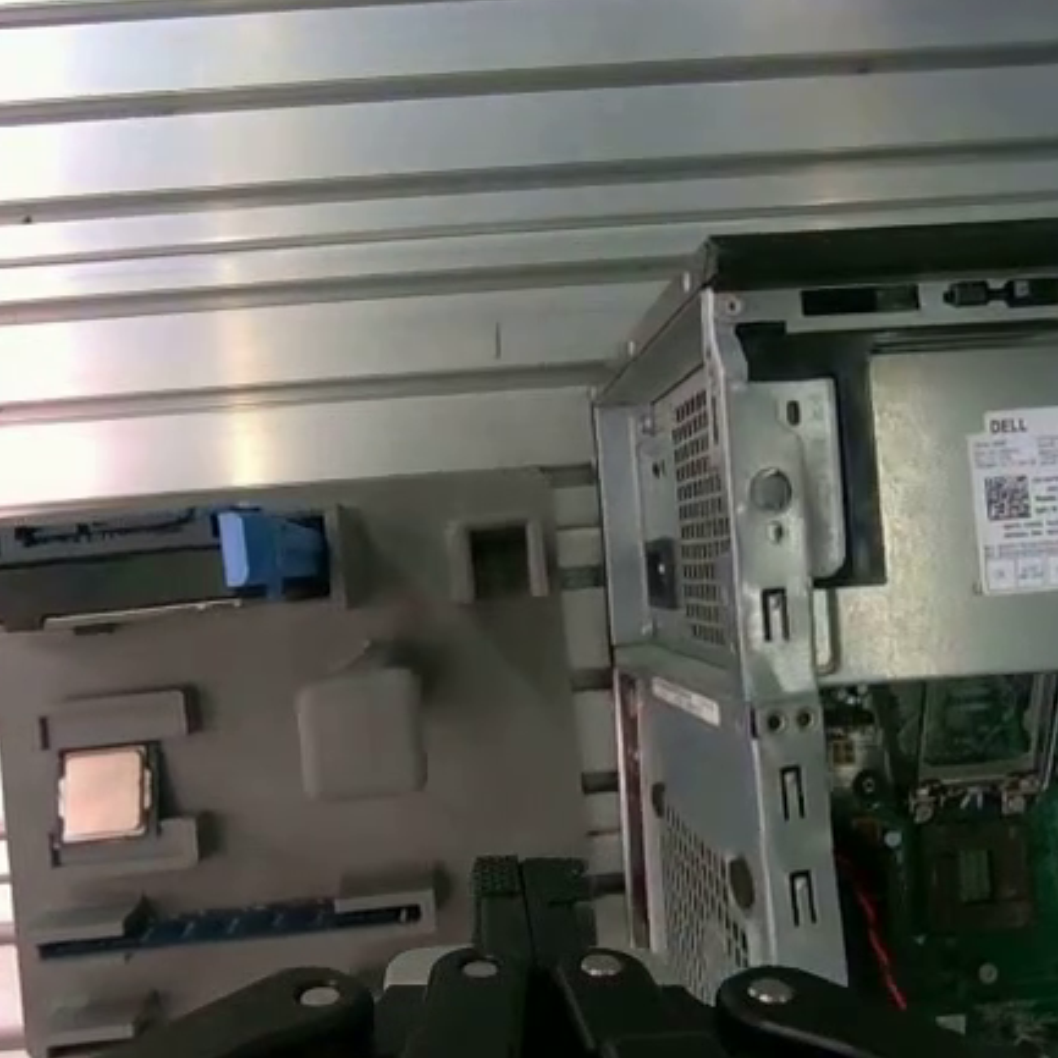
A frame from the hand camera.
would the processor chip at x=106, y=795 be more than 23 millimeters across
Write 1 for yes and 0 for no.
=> 1
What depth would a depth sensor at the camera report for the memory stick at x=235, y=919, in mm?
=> 352 millimeters
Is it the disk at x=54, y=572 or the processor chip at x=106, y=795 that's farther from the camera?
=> the processor chip
